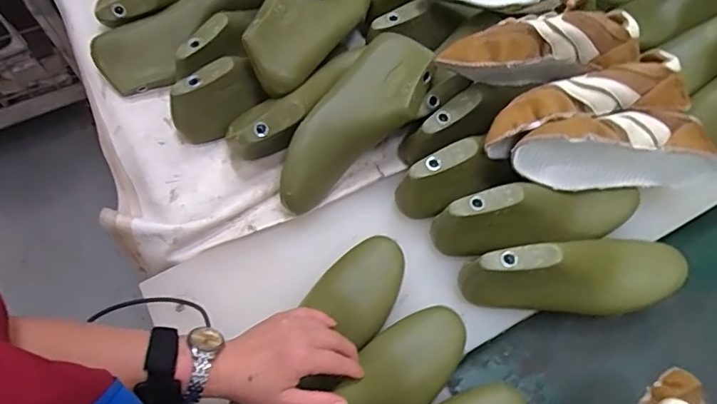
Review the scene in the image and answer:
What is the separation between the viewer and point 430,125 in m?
0.598

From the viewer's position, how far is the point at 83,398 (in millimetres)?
245

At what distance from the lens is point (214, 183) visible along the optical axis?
0.652 meters

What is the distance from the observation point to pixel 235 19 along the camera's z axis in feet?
2.160

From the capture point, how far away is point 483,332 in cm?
58.4

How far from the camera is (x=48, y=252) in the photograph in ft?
4.741

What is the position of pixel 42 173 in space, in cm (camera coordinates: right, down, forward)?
(-88.1, -7.8, 145.2)

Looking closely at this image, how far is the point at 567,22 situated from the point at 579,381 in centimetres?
40.1

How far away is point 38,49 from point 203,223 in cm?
95.9

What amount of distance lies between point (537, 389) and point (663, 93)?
35.5cm

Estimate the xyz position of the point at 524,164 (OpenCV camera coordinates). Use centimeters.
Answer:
(17.8, -4.0, 55.9)

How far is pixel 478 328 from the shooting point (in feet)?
1.921

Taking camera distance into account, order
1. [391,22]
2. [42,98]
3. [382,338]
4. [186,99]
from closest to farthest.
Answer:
[382,338] → [186,99] → [391,22] → [42,98]

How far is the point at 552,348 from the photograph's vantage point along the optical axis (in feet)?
2.016

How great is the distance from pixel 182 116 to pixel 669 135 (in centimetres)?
55.2

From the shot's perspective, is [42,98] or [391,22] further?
[42,98]

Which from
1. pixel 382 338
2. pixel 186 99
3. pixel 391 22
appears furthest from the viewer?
pixel 391 22

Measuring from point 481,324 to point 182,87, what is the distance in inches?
17.26

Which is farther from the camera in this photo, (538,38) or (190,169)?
(190,169)

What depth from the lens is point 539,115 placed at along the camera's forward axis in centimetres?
54.8

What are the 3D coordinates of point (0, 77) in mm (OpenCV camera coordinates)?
(-883, -307, 1285)

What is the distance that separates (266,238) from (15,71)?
1059 millimetres

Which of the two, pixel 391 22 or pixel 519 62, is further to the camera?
pixel 391 22
